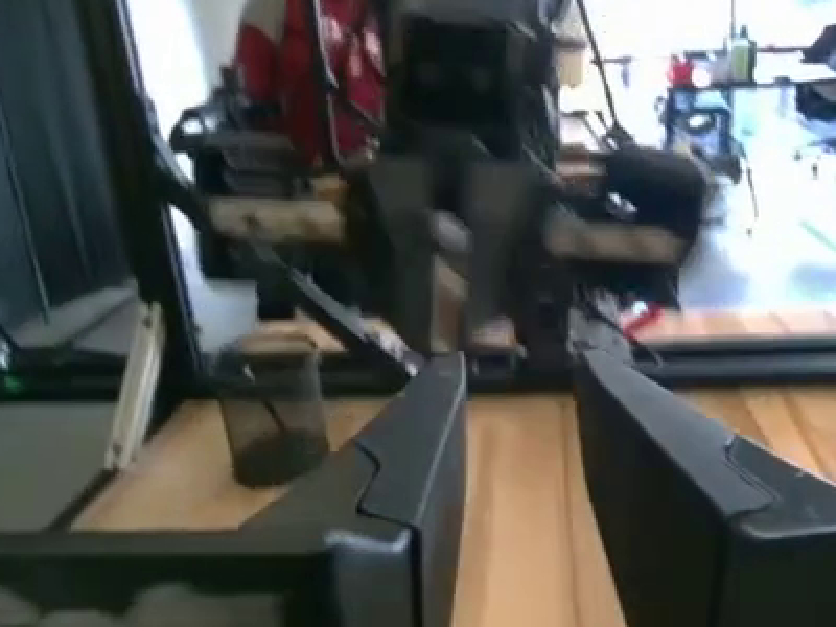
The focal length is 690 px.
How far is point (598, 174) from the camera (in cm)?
24.5
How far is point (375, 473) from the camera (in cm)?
6.7
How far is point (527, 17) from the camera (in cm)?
25.1
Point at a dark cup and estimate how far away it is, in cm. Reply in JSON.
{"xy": [270, 398], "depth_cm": 52.9}
